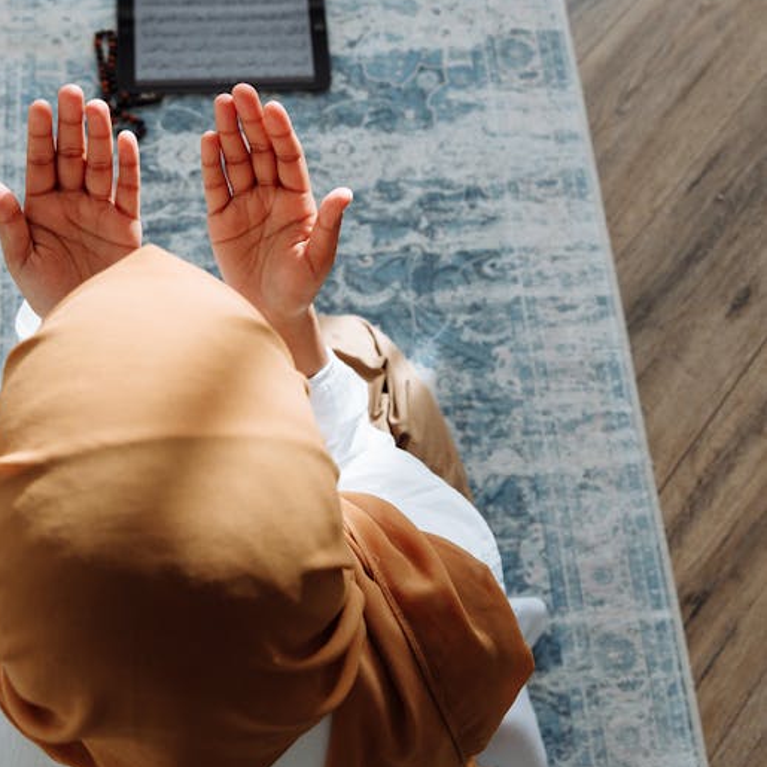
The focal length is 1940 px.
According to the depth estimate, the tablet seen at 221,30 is 2.10 metres from the camera.
